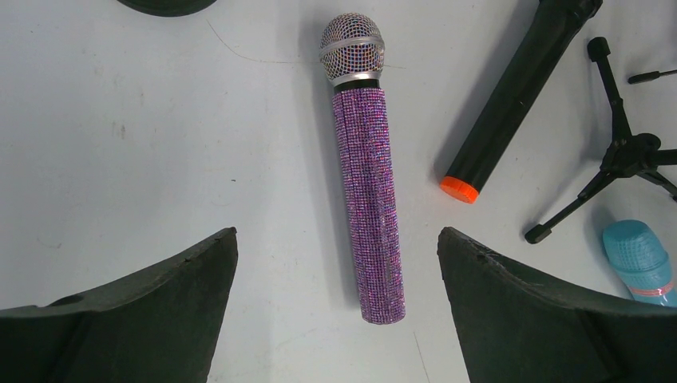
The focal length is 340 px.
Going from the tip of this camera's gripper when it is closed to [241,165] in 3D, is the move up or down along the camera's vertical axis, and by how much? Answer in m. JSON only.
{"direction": "up", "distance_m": 0.040}

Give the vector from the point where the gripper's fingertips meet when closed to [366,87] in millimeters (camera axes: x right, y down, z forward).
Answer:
(21, -96, 103)

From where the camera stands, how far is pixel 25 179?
239 millimetres

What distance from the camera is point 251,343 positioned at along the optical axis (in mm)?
277

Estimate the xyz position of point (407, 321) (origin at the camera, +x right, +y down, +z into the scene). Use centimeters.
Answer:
(6.0, 11.6, 30.8)

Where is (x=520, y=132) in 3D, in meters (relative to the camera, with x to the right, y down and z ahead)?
(0.174, -0.057, 0.331)

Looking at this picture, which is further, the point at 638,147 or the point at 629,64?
the point at 629,64

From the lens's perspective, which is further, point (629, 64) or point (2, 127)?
point (629, 64)

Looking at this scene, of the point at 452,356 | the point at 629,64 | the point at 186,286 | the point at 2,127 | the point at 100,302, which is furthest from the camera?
the point at 629,64

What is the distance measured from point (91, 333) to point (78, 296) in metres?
0.03

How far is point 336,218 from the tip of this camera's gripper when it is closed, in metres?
0.14

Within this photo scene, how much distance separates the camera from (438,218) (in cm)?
31.3

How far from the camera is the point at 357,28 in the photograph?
24.4 cm

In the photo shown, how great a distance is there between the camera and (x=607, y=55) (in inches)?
13.47

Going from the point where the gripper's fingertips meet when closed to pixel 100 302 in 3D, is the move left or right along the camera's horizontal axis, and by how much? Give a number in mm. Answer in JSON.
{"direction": "left", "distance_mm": 48}

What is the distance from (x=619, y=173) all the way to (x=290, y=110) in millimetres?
313

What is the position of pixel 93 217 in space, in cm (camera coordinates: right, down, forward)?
(-18.1, 1.9, 24.9)

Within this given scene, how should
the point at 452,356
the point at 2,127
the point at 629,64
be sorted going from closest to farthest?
the point at 2,127 → the point at 452,356 → the point at 629,64

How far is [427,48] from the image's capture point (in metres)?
0.31

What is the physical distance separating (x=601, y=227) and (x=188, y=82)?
16.50 inches

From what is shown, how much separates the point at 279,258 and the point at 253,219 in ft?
0.12

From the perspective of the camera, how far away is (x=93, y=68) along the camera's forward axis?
0.25 m

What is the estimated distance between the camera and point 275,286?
0.28 metres

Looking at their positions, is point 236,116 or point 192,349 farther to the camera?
point 236,116

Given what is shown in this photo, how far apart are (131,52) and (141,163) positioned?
0.08 m

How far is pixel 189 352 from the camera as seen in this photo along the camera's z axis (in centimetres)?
10.1

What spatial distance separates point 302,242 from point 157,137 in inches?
5.42
